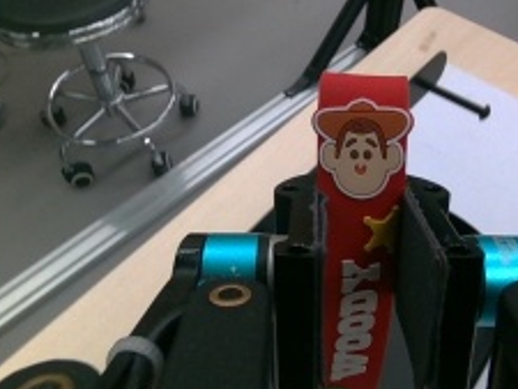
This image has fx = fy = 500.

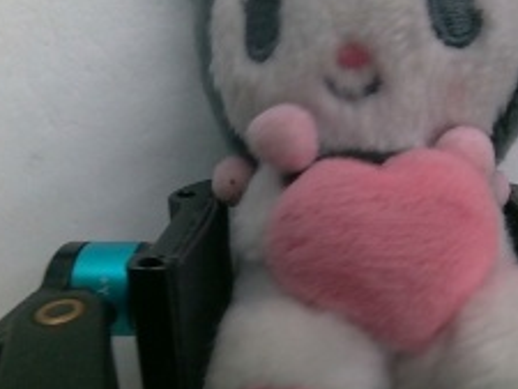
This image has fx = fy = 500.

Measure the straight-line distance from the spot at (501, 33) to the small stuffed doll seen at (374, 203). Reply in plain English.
Around 0.1 ft, point to point.
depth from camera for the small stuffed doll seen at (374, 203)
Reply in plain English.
Maybe 0.2 ft.
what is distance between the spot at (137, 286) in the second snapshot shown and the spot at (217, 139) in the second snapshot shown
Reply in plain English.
They're about 0.2 ft apart.
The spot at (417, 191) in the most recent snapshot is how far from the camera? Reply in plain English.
That's 0.2 ft.
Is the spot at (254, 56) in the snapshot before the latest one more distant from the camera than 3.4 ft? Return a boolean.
True
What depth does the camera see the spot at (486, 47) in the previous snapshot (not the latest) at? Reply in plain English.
Depth: 2.0 ft.
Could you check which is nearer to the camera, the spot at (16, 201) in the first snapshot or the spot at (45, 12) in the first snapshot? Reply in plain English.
It's the spot at (45, 12) in the first snapshot.
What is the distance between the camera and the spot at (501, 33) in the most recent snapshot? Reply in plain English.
It's 0.2 ft away.
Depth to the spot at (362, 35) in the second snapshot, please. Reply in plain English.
The camera is 0.2 ft from the spot at (362, 35) in the second snapshot.
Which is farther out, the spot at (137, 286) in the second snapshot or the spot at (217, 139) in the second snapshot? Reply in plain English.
Farther: the spot at (217, 139) in the second snapshot
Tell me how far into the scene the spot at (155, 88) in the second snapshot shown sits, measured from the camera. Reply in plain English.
It's 0.4 ft away.
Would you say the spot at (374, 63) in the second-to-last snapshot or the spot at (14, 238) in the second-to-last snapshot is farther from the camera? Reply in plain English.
The spot at (14, 238) in the second-to-last snapshot is farther.
